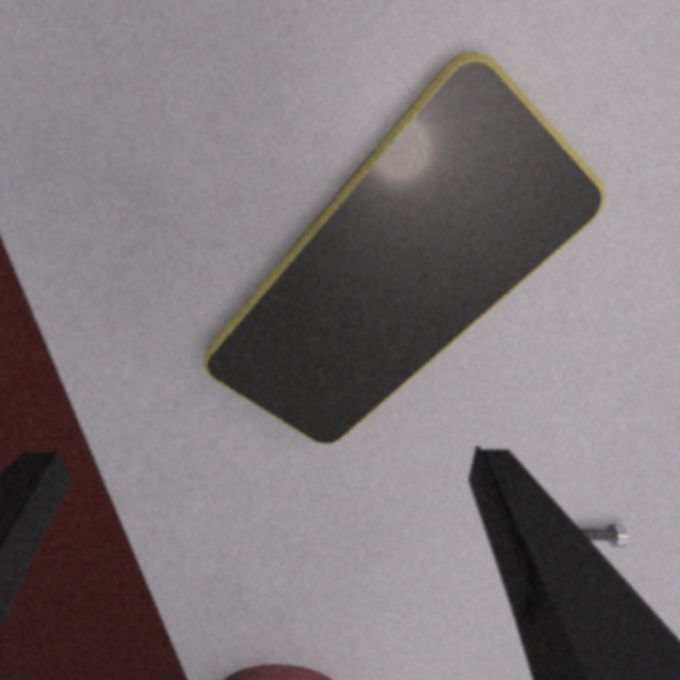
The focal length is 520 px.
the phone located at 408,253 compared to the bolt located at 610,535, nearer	the phone
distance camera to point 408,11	15.5cm
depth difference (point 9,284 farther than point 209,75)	76.8cm
